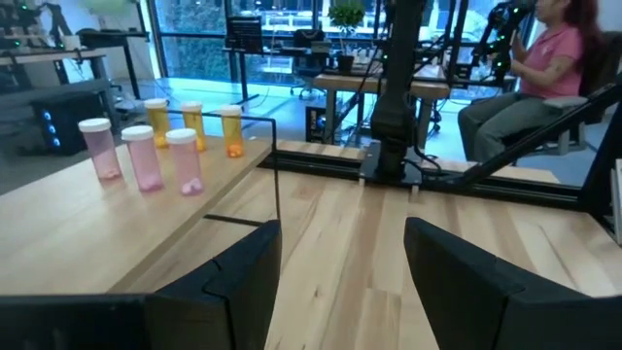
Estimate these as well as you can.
Would a gripper entering from the left border of the photo reach the pink bottle at (137, 135) sooner than one entering from the right border?
Yes

Holding the pink bottle at (137, 135) still, which way must the gripper be shifted, right or left as the camera sees it, to end up at the pink bottle at (137, 135)?
Left

